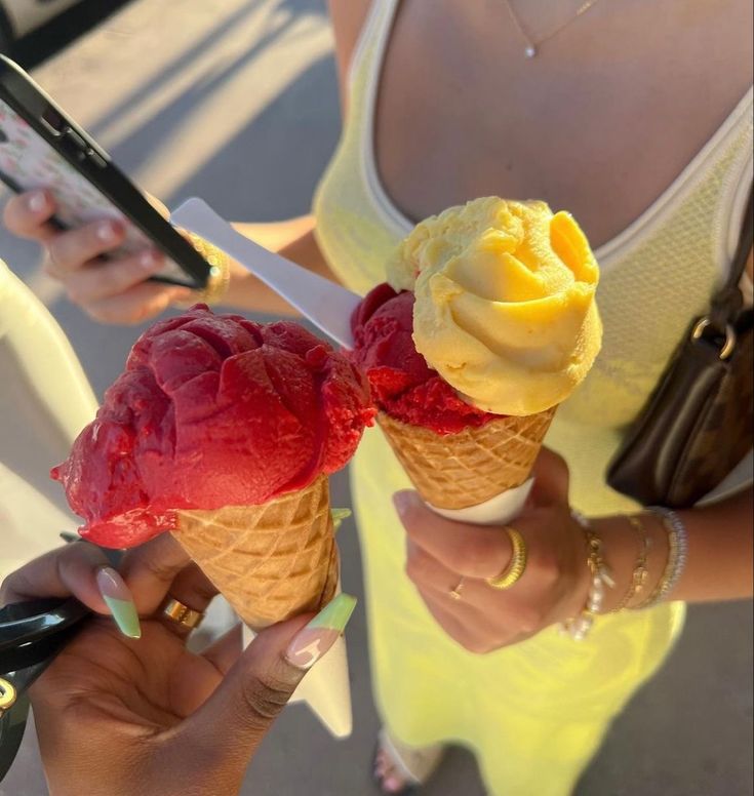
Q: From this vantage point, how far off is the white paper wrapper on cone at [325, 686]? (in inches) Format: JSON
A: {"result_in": 16.1}
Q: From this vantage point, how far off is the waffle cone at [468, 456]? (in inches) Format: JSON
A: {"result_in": 14.4}
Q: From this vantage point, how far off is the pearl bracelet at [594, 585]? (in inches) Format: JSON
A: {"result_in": 16.7}
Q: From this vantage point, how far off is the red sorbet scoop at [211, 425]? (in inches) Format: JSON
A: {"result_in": 12.1}
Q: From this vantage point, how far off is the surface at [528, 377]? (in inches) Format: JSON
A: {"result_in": 12.8}
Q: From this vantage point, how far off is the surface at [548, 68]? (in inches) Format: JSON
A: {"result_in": 16.9}
